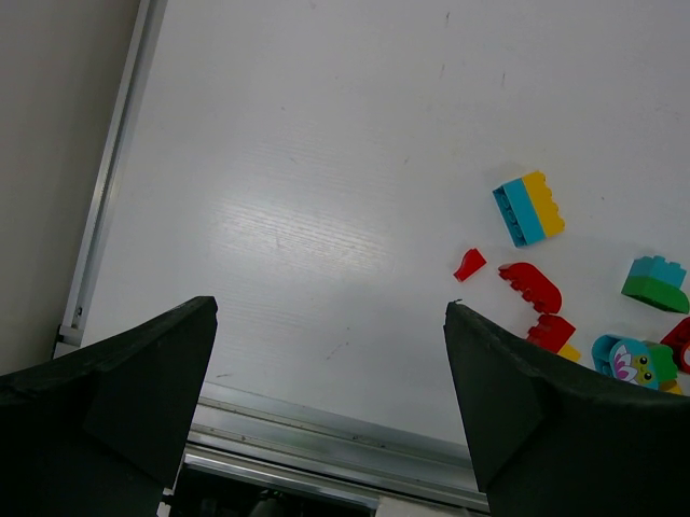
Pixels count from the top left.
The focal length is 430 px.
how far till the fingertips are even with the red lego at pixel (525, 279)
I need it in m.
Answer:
0.163 metres
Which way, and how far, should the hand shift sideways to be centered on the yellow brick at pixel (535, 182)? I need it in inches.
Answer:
Right by 7.3 inches
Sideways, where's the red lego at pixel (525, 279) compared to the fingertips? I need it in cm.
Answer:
Right by 17.7 centimetres
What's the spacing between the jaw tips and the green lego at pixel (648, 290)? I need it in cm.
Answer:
38.6 centimetres
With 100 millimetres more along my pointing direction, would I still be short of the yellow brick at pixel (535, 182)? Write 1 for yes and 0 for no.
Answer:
1
